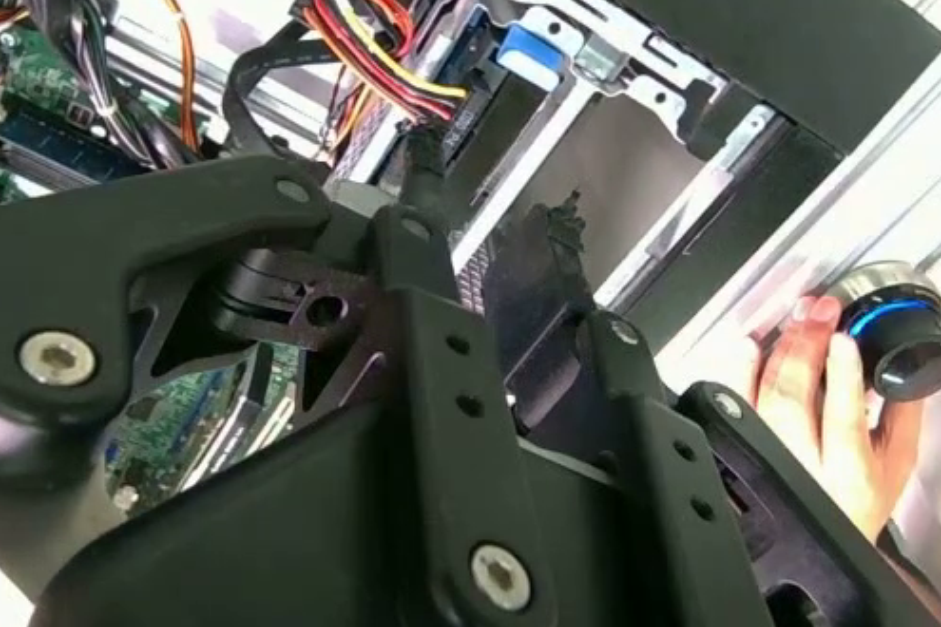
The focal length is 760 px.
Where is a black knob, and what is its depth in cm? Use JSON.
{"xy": [894, 314], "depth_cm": 40.2}
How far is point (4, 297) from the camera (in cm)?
6.9
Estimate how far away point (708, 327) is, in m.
0.445
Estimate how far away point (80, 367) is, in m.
0.067
